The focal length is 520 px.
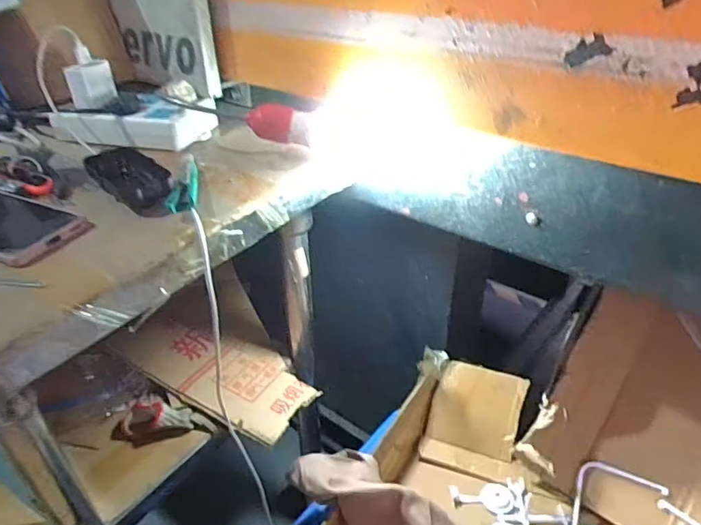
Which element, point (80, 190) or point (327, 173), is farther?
point (327, 173)

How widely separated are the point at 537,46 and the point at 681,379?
0.603 metres

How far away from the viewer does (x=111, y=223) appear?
1.490 feet

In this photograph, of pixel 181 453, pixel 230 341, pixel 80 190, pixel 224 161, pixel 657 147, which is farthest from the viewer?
pixel 230 341

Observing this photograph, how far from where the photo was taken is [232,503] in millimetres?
988

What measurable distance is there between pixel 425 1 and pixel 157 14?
0.350 meters

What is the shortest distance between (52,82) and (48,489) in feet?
1.452

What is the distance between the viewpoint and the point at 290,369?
757 mm

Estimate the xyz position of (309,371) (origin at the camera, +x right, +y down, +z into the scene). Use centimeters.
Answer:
(-6.2, 16.5, 78.7)

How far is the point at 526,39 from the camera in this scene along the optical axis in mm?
406

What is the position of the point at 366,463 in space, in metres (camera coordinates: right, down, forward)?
(0.019, 0.249, 0.645)

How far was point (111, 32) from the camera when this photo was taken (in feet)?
2.165

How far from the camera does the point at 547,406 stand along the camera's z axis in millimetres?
665

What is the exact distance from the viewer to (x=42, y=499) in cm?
45.5

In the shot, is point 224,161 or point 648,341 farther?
point 648,341

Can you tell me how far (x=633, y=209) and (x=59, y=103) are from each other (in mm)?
608

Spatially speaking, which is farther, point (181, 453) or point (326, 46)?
point (181, 453)

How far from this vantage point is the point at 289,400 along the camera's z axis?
69.0 centimetres

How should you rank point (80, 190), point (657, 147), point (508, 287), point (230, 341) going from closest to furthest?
point (657, 147), point (80, 190), point (230, 341), point (508, 287)

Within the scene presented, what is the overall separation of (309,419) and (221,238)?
478mm

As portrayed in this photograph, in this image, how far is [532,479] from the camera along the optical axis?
760 mm

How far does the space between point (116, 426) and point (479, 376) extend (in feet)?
1.727

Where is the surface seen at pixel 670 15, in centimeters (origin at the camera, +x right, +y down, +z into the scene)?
(20.0, -15.5, 34.6)
